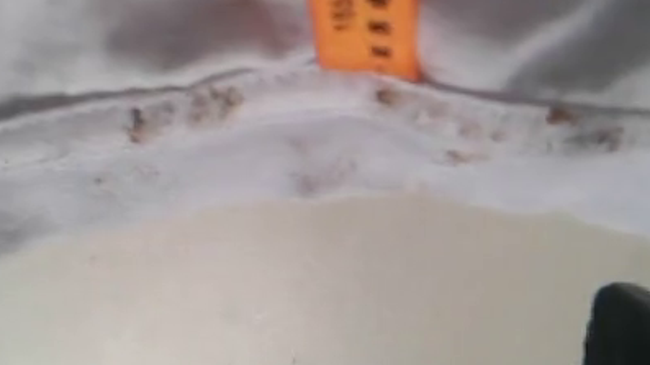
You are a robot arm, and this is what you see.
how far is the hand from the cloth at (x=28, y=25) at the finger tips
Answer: about 0.055 m
